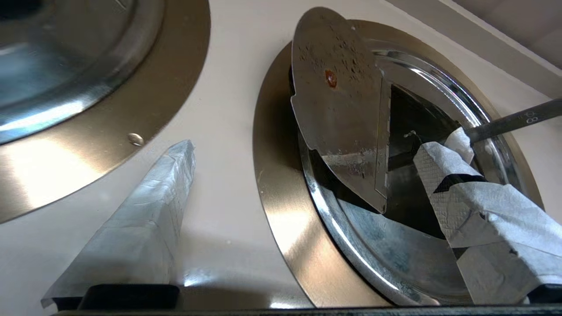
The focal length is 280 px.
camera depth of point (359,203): 187mm.
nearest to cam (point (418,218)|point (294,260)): Point (294,260).
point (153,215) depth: 80mm.
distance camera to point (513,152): 284mm.
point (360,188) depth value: 175mm.
